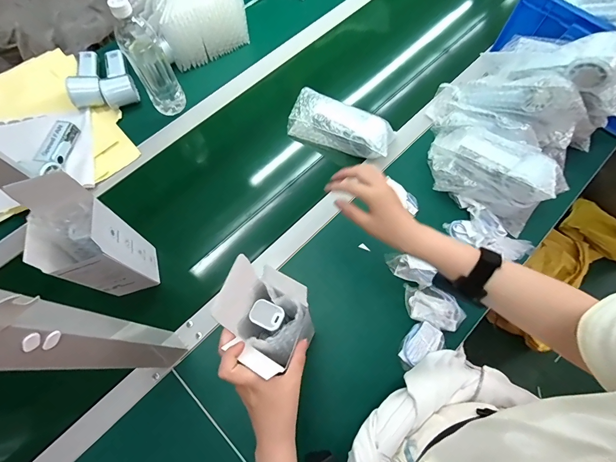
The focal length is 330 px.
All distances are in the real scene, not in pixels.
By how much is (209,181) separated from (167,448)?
66.9 cm

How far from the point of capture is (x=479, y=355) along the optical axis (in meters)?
0.899

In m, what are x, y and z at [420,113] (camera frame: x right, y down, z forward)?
(0.238, -0.249, 0.701)

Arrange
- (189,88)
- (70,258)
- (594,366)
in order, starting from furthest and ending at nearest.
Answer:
(189,88)
(70,258)
(594,366)

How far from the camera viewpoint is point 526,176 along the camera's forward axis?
0.503 m

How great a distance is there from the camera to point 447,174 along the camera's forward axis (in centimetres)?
58.6

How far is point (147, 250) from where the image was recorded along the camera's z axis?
21.71 inches

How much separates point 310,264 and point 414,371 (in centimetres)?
24.5

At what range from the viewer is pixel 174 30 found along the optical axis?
2.163ft

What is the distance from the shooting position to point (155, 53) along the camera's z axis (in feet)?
1.975

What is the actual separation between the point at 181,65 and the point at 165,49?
4.7 cm

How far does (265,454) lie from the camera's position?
340 mm

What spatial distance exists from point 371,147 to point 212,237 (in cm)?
60.9

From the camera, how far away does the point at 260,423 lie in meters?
0.342

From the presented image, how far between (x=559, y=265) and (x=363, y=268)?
89.9 cm

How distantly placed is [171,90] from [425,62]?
573 millimetres

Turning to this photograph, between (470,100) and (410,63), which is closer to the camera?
(470,100)

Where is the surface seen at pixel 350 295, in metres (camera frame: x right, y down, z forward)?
(0.075, 0.114, 0.587)

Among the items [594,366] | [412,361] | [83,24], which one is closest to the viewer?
[594,366]

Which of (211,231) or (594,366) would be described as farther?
(211,231)

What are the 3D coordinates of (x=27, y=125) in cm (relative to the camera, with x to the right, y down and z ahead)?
(-54.9, -20.6, 64.8)

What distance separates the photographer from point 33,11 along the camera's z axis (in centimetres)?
116.5
